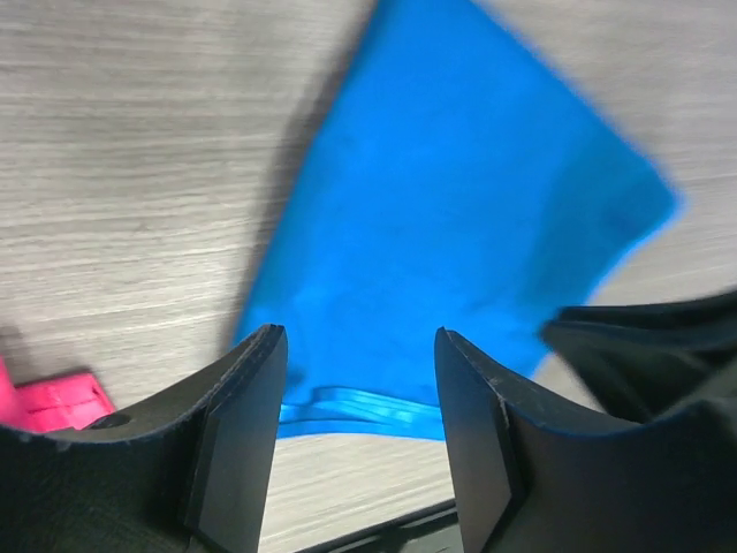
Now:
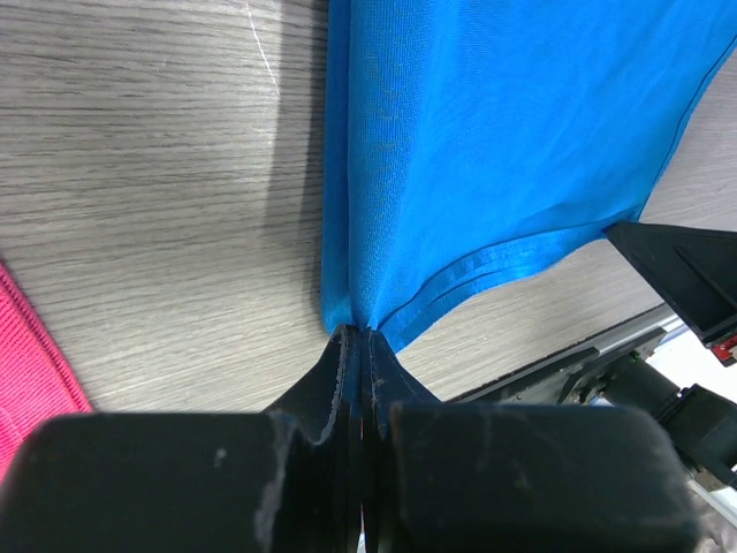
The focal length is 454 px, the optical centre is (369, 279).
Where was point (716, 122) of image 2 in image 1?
[645, 277]
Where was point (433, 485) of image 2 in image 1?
on the gripper
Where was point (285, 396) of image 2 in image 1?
on the gripper
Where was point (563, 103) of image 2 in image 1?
[456, 303]
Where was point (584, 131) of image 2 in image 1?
[487, 313]
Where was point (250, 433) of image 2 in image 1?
on the gripper
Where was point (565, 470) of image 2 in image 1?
on the gripper
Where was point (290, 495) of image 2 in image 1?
on the gripper
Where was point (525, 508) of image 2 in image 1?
on the gripper
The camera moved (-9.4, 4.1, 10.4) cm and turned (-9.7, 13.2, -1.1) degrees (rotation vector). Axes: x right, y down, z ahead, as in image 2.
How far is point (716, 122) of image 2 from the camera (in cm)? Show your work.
Same point in image 1: (645, 277)
Lens distortion: small
With the camera's turn undone = (645, 277) rotated by (9.7, -13.2, 1.1) degrees = (520, 207)
Shift in x = 520 - 716 = -196 px
Pixels from centre = 520 - 369 = 151 px
Depth = (focal length * move right - pixels from centre * move ahead) / shift = (454 * (-9.4) - 151 * 10.4) / (-196) = (-4267.6 - 1570.4) / (-196) = -5838 / (-196) = 29.8 cm
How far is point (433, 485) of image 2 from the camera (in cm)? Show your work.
Same point in image 1: it moves with the camera, so can't triangulate
Estimated depth ~ 3.0 cm
